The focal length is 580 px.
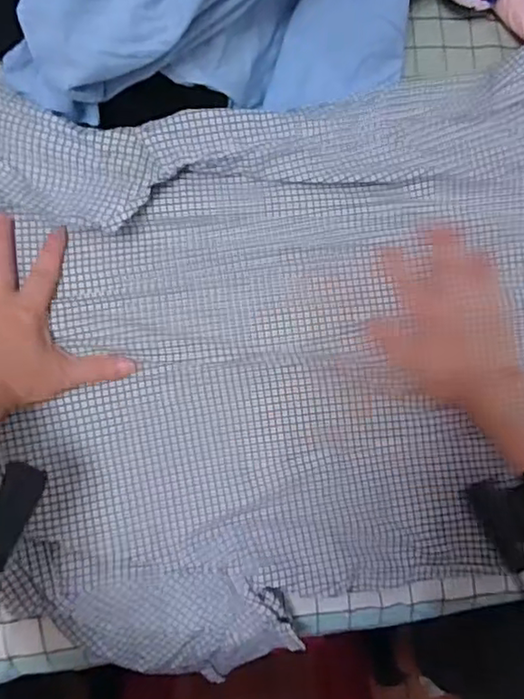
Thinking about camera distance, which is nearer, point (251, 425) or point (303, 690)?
point (251, 425)

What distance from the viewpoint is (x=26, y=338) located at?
0.490 m

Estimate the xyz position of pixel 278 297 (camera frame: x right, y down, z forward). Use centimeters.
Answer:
(1.7, -4.9, 54.4)

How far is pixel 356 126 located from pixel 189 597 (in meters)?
0.451

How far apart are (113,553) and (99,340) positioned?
0.602ft

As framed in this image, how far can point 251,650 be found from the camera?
535mm

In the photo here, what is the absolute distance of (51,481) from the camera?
1.647ft

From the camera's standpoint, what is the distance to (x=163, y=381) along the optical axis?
0.532 m

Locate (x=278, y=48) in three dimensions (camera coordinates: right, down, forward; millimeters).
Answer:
(17, -287, 545)

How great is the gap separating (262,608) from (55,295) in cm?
32.7

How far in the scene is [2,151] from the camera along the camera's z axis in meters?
0.517

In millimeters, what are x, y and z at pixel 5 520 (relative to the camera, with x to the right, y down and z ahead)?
(-171, 115, 403)

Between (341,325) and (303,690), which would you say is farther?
(303,690)

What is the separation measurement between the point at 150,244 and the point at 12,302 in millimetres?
126

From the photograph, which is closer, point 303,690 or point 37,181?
point 37,181

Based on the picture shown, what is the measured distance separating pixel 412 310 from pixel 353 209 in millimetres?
111

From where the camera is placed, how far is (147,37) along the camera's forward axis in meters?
0.436

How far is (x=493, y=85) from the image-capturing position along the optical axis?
541 millimetres

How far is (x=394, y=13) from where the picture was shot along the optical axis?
51.3cm

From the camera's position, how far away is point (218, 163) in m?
0.516

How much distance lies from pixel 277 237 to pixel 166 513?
0.268 meters
